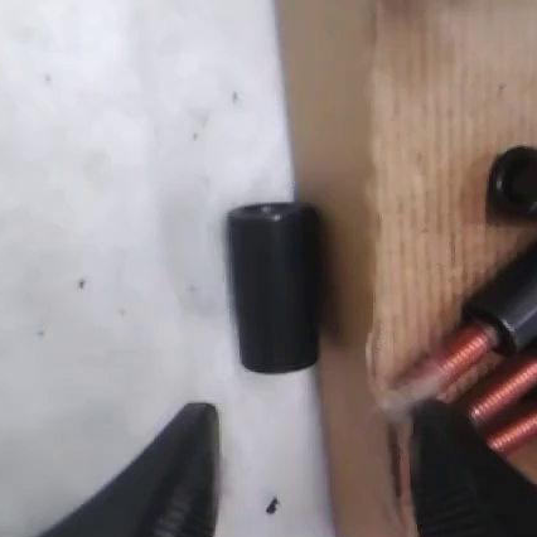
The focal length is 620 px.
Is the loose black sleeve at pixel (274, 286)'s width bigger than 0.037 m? no
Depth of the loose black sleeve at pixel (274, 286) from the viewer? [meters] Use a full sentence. In camera coordinates, the loose black sleeve at pixel (274, 286) has a depth of 0.132 m.
